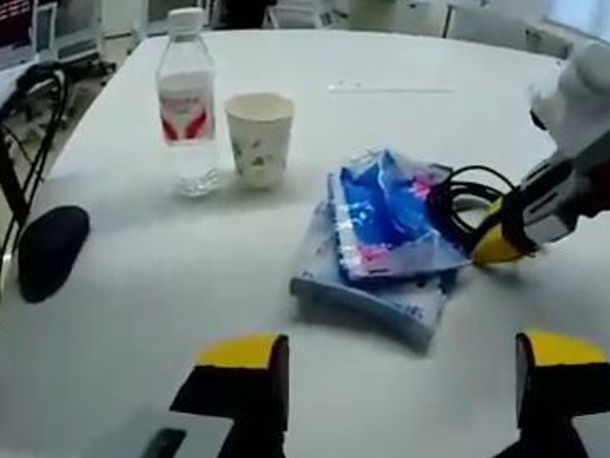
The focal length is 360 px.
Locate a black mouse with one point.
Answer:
(50,249)

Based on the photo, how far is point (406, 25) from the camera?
9.897ft

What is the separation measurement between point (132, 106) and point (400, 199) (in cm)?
46.6

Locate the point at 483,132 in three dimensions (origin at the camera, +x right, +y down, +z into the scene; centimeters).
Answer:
(27.7, -15.0, 48.8)

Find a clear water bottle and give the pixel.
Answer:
(188, 102)

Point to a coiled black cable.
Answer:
(457, 203)

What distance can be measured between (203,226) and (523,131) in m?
0.53

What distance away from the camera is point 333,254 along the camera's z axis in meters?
0.27

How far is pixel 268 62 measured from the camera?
70.9cm

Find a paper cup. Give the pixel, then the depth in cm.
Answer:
(259, 139), 31.2 cm

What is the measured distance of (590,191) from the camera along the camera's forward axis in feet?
0.57

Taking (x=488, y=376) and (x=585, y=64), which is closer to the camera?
(x=585, y=64)

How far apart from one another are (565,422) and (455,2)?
13.684ft

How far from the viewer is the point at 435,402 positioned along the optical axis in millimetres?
192

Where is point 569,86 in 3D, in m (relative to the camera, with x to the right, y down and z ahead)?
(0.151, -0.083, 0.151)

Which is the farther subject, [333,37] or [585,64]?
[333,37]

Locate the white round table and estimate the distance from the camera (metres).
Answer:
(410, 102), 0.563 metres

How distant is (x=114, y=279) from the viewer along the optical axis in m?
0.26

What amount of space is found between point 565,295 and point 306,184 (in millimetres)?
275

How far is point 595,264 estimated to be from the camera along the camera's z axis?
0.874 feet

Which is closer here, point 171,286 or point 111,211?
point 171,286

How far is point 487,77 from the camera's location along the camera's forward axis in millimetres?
762
